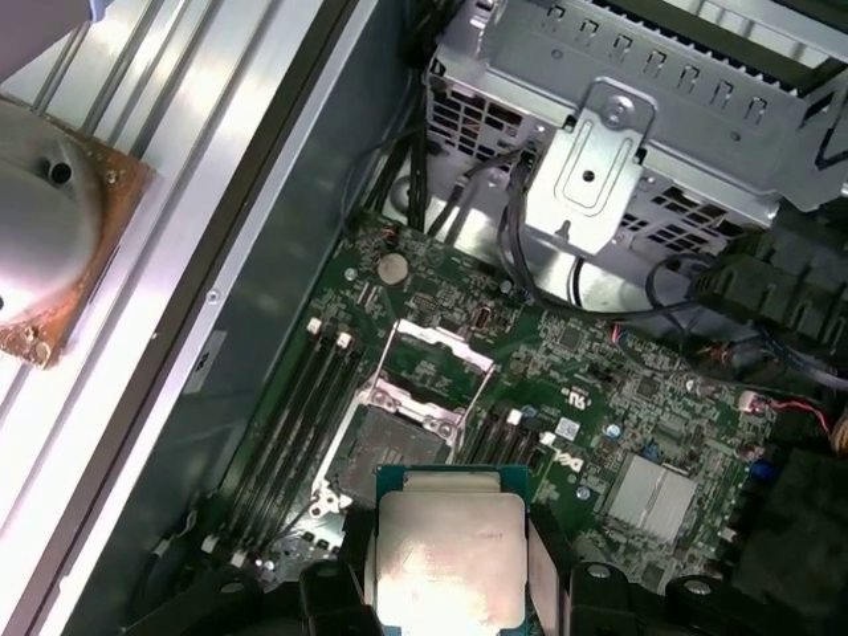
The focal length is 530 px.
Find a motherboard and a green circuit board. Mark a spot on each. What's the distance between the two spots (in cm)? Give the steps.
Motherboard: at (419, 361), depth ≈ 33.9 cm
Green circuit board: at (602, 411), depth ≈ 33.7 cm
Gap across the image ≈ 12.2 cm
Depth gap = 33.9 - 33.7 = 0.2 cm
Straight-line distance = sqrt(gap across the image^2 + depth gap^2) = sqrt(12.2^2 + 0.2^2) = 12.2 cm
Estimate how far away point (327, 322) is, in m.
0.341
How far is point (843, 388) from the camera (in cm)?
25.6
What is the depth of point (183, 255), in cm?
36.6
